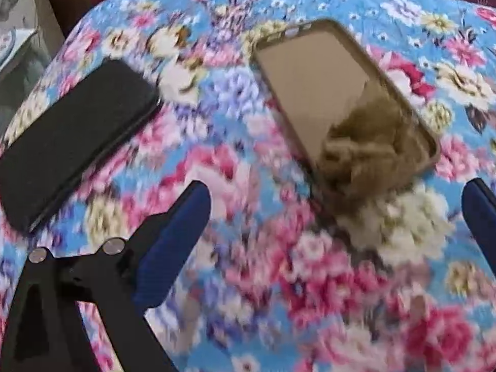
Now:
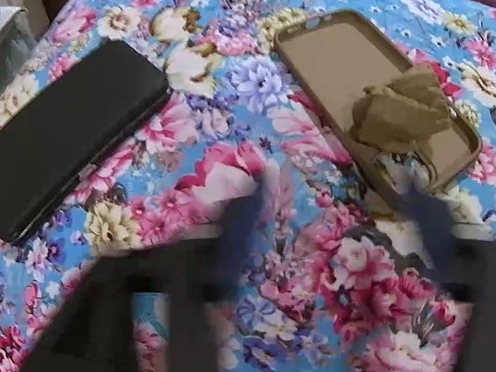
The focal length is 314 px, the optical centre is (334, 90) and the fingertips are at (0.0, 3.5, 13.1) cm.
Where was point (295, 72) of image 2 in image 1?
[268, 82]
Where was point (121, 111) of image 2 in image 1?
[118, 122]
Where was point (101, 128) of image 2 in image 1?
[100, 136]
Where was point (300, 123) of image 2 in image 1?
[271, 126]
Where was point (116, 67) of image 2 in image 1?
[114, 83]
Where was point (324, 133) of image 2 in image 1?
[292, 135]
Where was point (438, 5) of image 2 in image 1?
[419, 6]
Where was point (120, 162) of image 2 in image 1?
[116, 164]
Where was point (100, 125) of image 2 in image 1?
[99, 134]
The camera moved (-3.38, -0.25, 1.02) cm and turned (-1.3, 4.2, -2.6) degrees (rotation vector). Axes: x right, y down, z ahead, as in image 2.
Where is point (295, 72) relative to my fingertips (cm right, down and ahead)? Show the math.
Match in image 1: (268, 82)
Lens distortion: small
With the camera's turn undone = (268, 82) rotated by (1.3, -4.2, 2.6) degrees = (244, 71)
Shift in x = 244 - 295 = -51 px
Pixels from centre = 244 - 334 = -90 px
Depth = (focal length * move right - pixels from centre * move ahead) / shift = (314 * (-3.38) - (-90) * 1.02) / (-51) = (-1061.32 - (-91.8)) / (-51) = -969.52 / (-51) = 19.0 cm
Right of the camera = (x - centre x) * depth / focal length = (295 - 334) * 19.0 / 314 = -2.4 cm
Down from the camera = (y - centre y) * depth / focal length = (72 - 90) * 19.0 / 314 = -1.1 cm
Offset = (right, down, depth) - fingertips = (-2.4, -1.1, 19.0) - (0.0, 3.5, 13.1) = (-2.4, -4.6, 5.9) cm
Between the fingers? no
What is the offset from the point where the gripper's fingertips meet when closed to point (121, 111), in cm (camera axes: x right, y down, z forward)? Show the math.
Match in image 1: (118, 122)
Lens distortion: too large to triangulate
Estimated depth ~ 15.0 cm
Right of the camera ~ -12.3 cm
Down from the camera ~ 1.2 cm
Offset = (right, down, depth) - fingertips = (-12.3, 1.2, 15.0) - (0.0, 3.5, 13.1) = (-12.3, -2.3, 1.9) cm
Between the fingers? no
